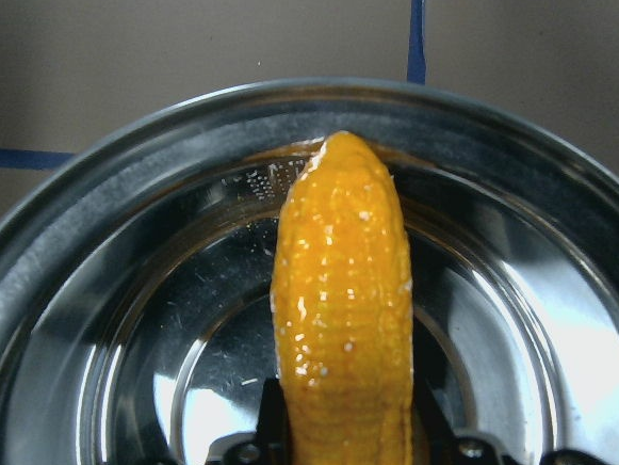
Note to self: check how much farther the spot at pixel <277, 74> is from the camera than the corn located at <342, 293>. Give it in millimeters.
124mm
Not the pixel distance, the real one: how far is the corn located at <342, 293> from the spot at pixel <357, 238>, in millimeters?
17mm
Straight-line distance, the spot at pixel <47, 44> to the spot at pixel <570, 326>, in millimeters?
287mm
